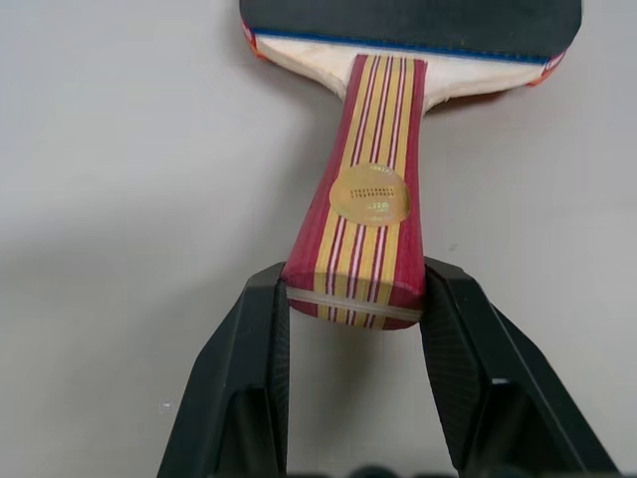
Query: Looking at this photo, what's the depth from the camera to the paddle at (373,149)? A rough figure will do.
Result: 11 centimetres.
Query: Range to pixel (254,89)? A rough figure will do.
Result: 18 centimetres.
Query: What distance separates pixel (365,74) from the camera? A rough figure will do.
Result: 13 centimetres.
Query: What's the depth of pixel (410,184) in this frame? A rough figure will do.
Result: 10 centimetres.
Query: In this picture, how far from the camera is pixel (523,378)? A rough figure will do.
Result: 6 centimetres.
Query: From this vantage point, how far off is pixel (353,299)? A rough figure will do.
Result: 9 centimetres.
